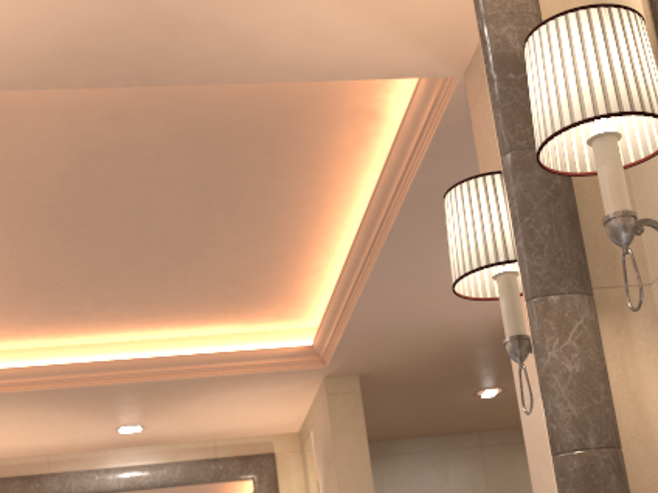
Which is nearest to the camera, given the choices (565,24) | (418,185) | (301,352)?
(565,24)

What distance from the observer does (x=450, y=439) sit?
179cm

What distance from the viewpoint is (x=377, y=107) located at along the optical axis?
197cm

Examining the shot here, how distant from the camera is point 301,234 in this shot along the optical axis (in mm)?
1875

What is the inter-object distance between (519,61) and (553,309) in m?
0.38

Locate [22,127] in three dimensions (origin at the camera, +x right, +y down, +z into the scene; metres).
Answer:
(-0.41, -0.16, 1.88)

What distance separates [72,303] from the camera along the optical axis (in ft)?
5.89

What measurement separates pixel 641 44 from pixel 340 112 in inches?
17.7

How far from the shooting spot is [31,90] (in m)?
1.90

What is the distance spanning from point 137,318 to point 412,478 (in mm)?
412

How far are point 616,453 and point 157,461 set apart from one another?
0.60 metres

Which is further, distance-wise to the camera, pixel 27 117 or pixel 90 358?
pixel 27 117

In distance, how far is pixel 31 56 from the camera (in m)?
1.92

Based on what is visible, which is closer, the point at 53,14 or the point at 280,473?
the point at 280,473

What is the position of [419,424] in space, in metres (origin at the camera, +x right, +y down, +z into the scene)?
(0.12, 0.23, 1.80)

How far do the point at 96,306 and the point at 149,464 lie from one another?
22 centimetres

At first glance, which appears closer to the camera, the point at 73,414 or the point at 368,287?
the point at 73,414

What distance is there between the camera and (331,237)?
6.16 ft

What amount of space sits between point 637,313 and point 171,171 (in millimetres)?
675

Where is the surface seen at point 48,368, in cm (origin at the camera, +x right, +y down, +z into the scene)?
(-35, 15, 176)

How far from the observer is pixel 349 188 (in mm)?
1911

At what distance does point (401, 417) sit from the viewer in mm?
1795

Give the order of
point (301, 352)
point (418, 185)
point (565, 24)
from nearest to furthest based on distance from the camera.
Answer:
point (565, 24)
point (301, 352)
point (418, 185)
